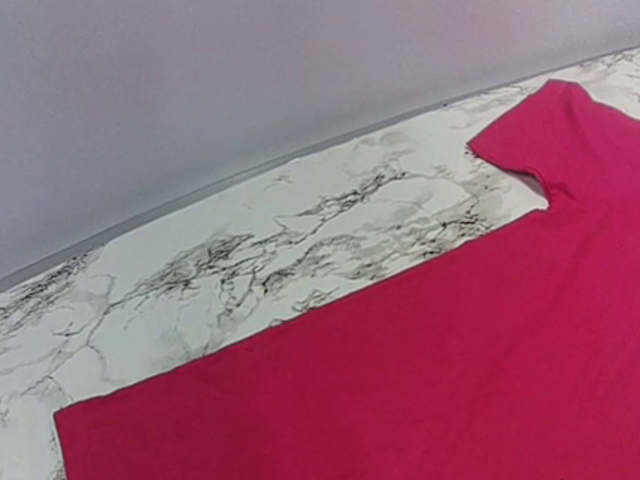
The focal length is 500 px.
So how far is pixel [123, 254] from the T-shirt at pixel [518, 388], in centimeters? Around 32.8 cm.
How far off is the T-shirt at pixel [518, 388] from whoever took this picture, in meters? 0.289 m.
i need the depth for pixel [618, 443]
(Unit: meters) 0.253 m or so.
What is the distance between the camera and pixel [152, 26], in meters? Depth: 0.348 m.
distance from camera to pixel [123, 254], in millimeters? Close to 411 mm.
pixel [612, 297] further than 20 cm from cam yep
